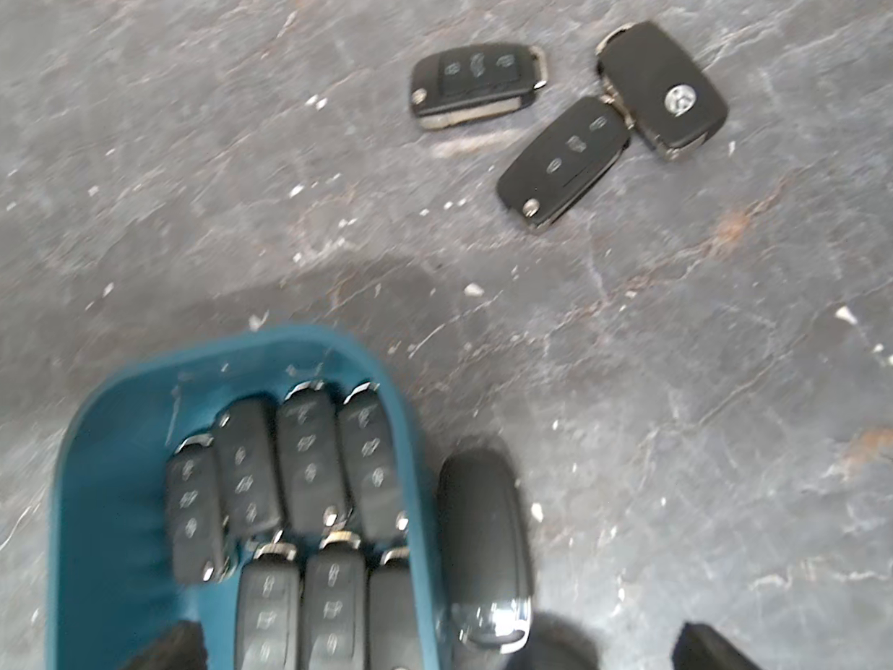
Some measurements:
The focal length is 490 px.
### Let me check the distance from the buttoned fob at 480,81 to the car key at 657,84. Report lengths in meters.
0.084 m

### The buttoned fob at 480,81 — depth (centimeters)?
24.4 cm

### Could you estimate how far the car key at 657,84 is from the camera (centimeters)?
22.4 cm

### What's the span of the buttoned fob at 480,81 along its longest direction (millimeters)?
70 mm

